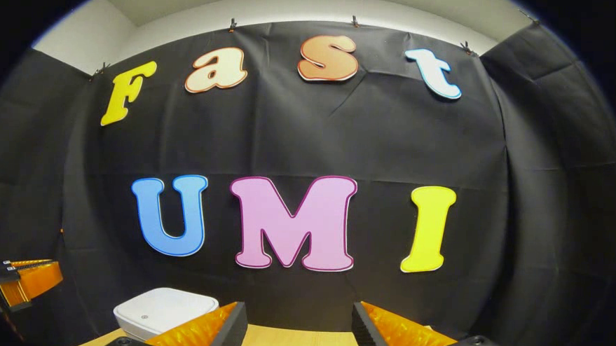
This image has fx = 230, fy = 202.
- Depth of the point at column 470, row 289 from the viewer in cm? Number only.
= 60.2
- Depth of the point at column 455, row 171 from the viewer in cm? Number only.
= 64.3
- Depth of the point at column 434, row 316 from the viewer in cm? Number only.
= 61.0
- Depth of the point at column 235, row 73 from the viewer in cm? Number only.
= 73.0
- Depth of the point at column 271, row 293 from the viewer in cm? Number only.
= 66.9
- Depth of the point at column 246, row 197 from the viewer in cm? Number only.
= 68.9
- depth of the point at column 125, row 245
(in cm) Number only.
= 68.8
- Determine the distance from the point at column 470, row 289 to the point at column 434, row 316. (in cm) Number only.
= 18.9
